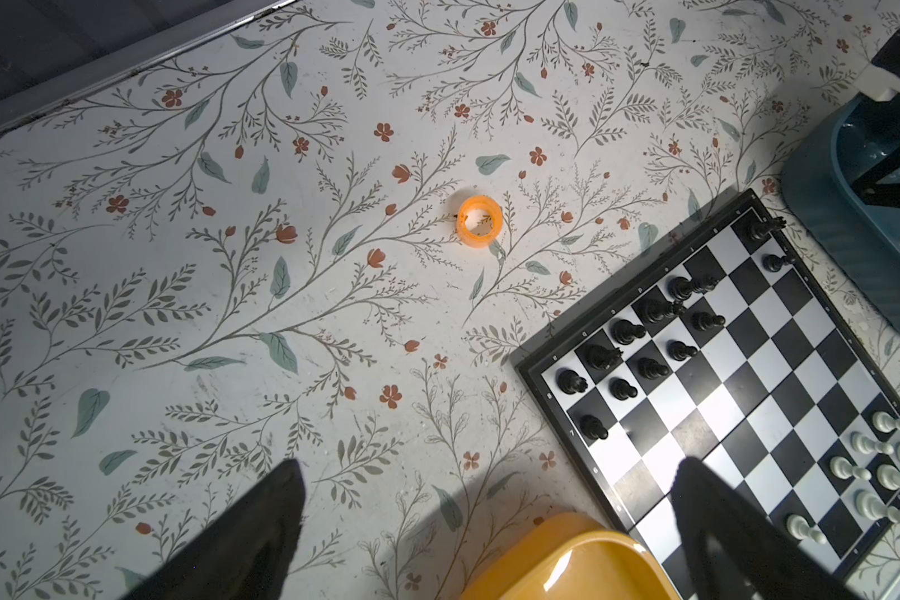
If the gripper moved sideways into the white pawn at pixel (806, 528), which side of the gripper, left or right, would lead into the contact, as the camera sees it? right
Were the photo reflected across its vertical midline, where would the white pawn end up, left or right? left
